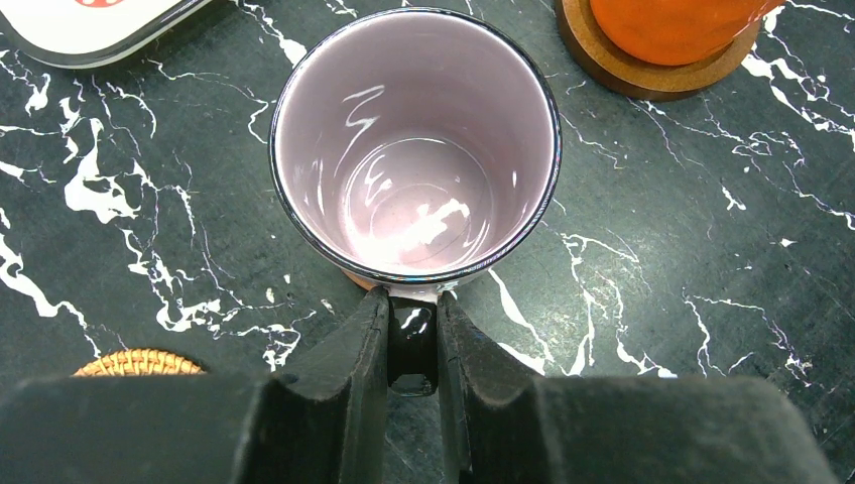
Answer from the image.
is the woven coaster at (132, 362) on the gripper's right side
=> no
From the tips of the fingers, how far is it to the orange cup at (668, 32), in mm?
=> I'd put it at 174 mm.
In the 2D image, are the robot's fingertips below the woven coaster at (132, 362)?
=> No.
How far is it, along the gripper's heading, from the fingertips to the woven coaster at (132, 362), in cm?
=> 0.6 cm more.
